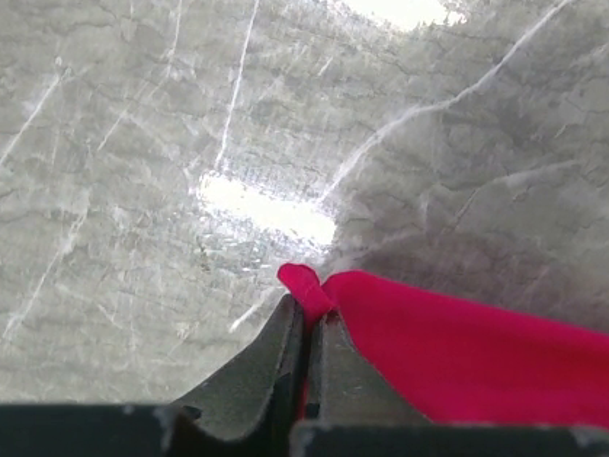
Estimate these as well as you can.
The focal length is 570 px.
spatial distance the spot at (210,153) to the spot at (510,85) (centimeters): 10
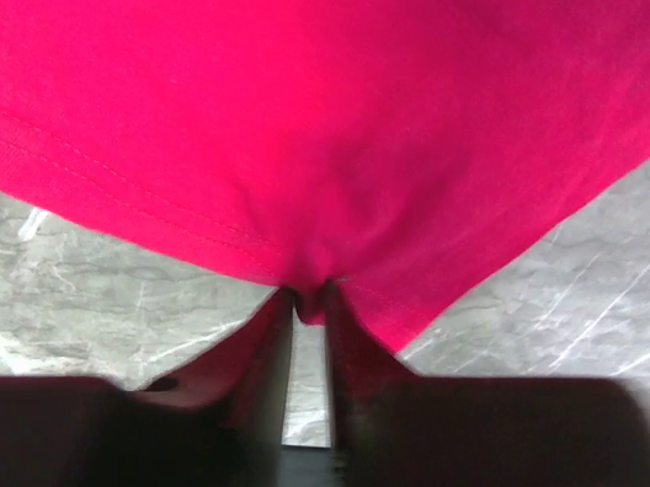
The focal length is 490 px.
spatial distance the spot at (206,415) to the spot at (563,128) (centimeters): 11
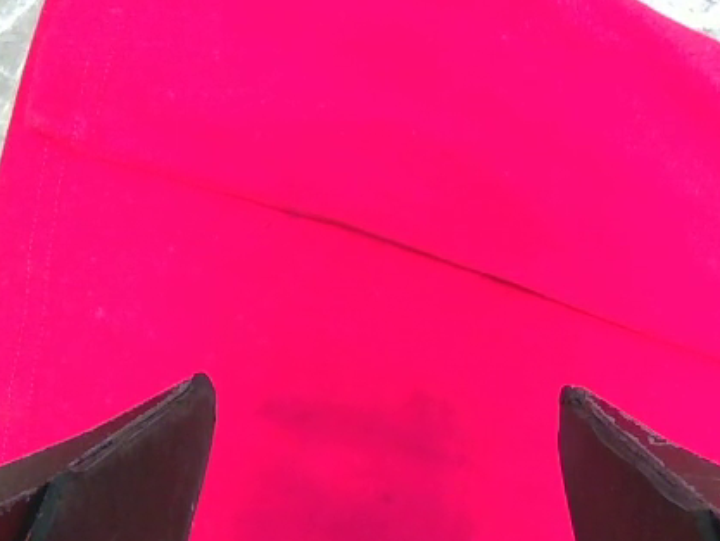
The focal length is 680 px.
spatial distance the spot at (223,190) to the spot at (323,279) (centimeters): 5
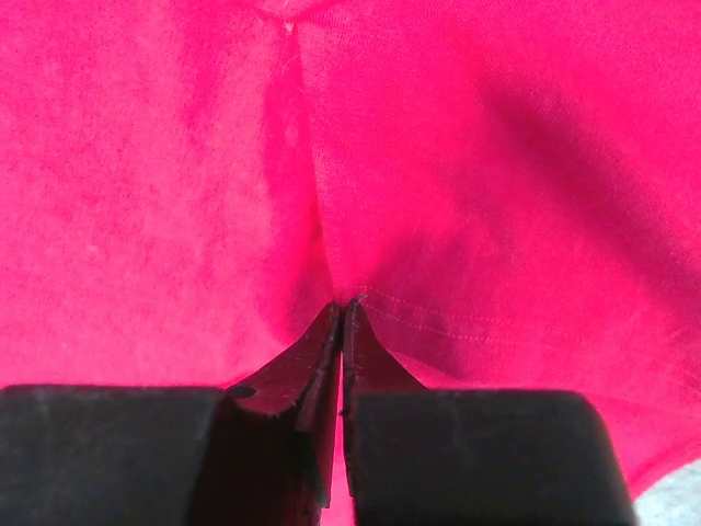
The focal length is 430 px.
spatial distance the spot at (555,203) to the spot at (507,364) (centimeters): 6
